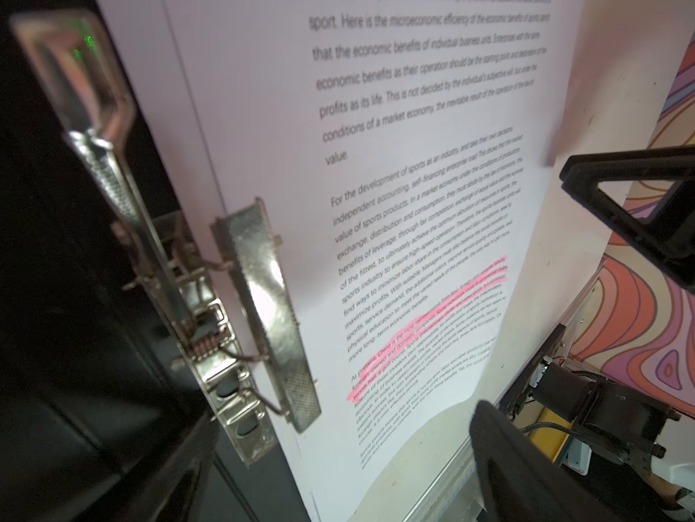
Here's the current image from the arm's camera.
Question: What's the as-the-crow-flies distance from pixel (222, 482) to pixel (392, 329) in cm? Tell me briefly.
Answer: Somewhere around 9.5 centimeters.

Question: please estimate depth for pixel (238, 90)
Measure in cm. Tell me briefly.
Answer: Roughly 6.8 centimeters from the viewpoint.

Question: Locate a lever and estimate the distance from the camera (cm). Answer NOT_FOUND if you can't see it.
Answer: (113, 172), 5.6 centimeters

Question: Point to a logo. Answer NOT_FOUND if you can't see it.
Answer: NOT_FOUND

